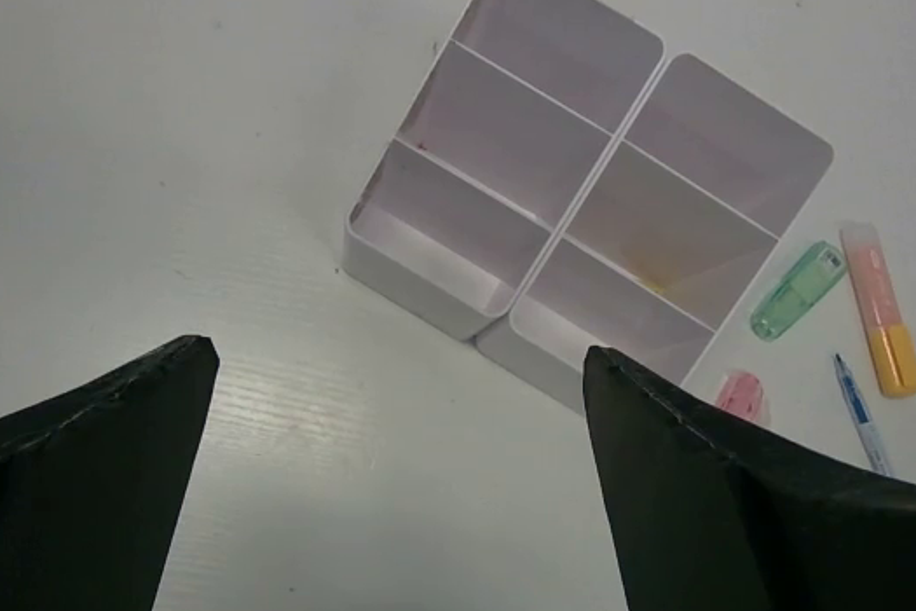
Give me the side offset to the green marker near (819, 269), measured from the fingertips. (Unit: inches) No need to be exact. right 11 inches
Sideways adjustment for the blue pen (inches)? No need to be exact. right 11 inches
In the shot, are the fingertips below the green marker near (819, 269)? yes
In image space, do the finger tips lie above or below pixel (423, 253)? below
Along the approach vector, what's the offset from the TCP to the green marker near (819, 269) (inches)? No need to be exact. ~8 inches
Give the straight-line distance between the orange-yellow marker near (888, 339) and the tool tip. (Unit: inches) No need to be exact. ~17 inches
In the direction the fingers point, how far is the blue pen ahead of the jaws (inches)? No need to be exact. ~5 inches
